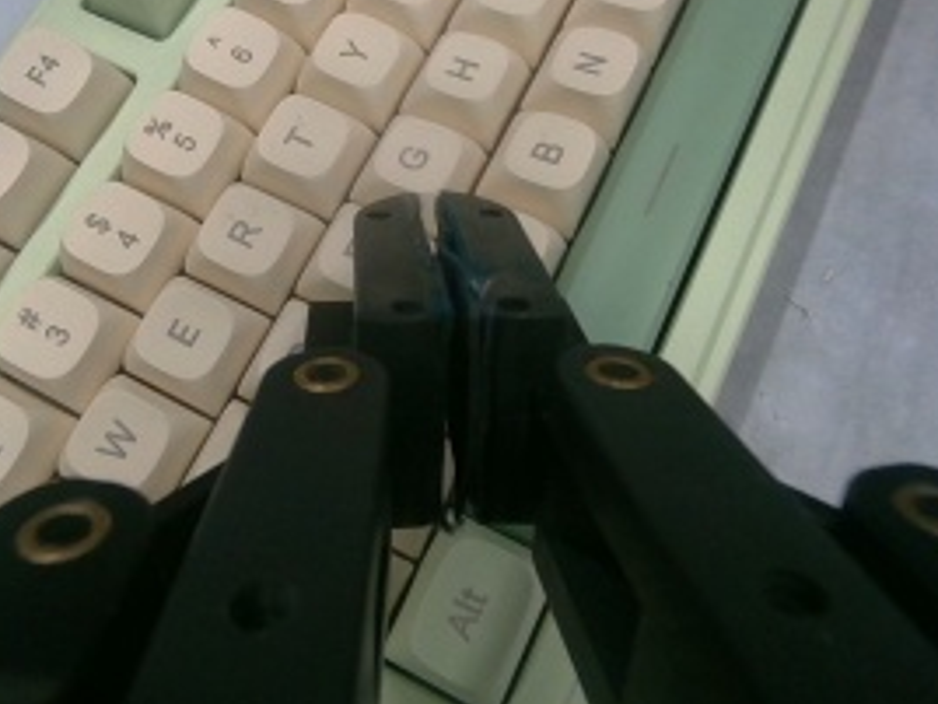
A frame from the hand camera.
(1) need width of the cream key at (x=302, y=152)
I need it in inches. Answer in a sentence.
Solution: The span of the cream key at (x=302, y=152) from edge to edge is 0.6 in.
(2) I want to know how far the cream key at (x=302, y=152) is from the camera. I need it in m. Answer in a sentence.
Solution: The cream key at (x=302, y=152) sits 0.126 m from the camera.
